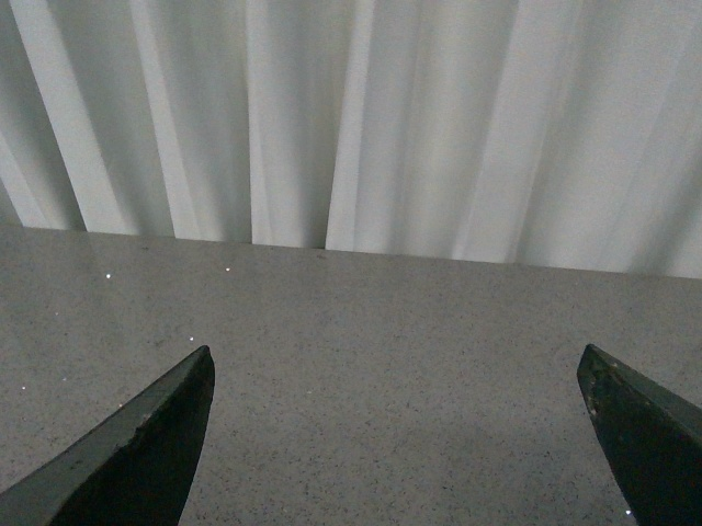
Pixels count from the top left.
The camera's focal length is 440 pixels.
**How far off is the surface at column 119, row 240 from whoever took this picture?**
about 73.1 centimeters

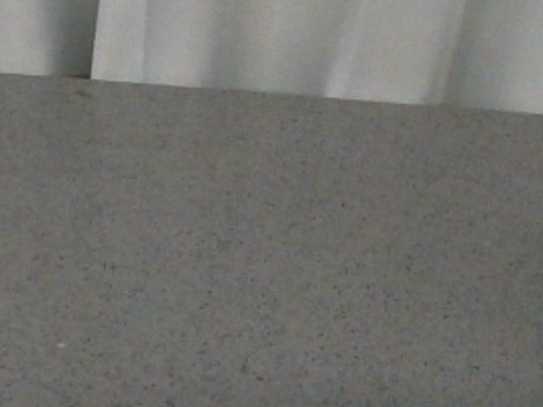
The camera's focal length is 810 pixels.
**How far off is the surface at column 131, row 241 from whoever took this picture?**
about 52.4 centimeters

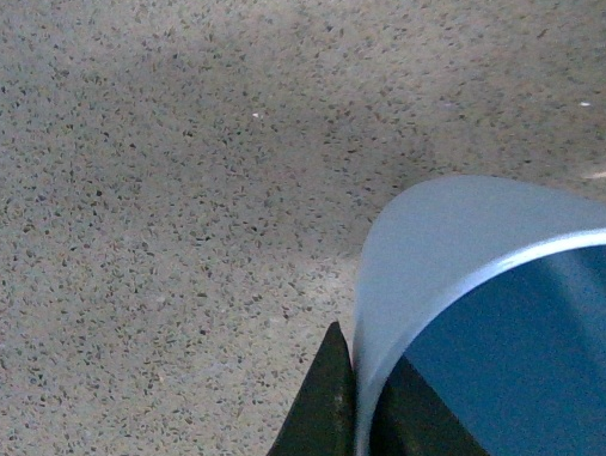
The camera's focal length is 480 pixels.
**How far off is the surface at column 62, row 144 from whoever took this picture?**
about 21.3 centimeters

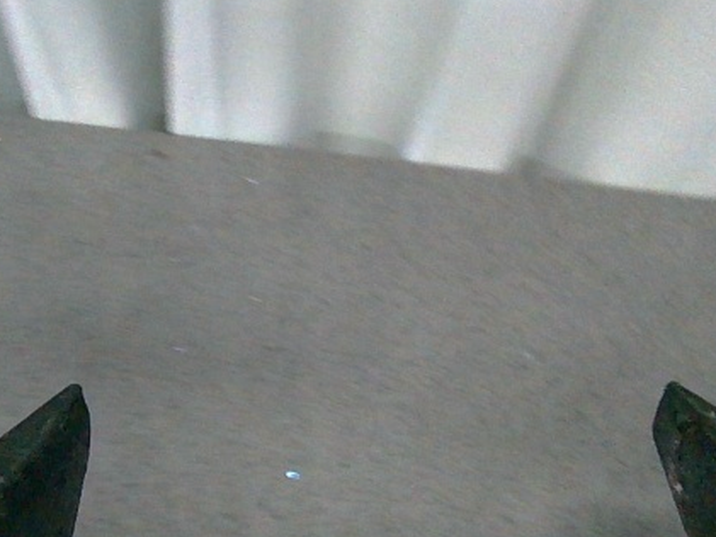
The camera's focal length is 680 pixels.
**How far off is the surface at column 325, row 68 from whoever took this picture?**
about 52.6 centimeters

